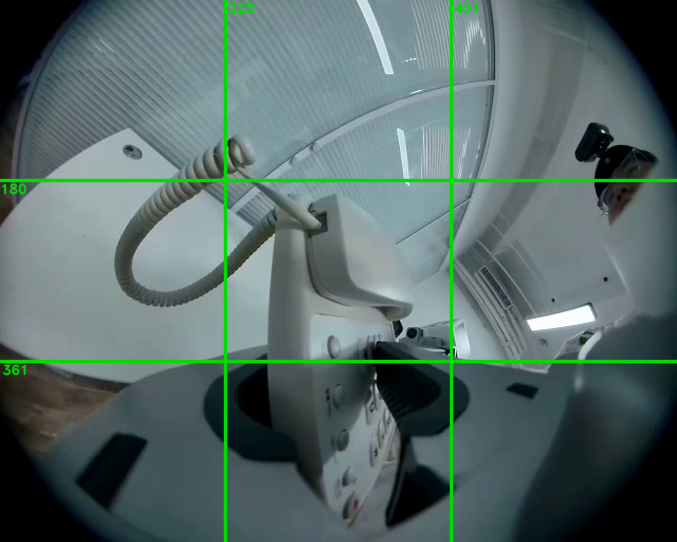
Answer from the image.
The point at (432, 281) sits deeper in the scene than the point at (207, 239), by 279.6 cm.
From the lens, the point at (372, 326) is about 10.1 cm away.
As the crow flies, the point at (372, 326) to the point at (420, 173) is 102.2 cm.
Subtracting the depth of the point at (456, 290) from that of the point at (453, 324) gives -277.8 cm.
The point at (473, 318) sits 270.2 cm from the camera.
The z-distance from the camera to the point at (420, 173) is 79.2 cm.
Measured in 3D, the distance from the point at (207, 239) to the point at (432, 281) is 366.4 cm.
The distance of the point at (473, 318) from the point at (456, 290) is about 69.8 cm.
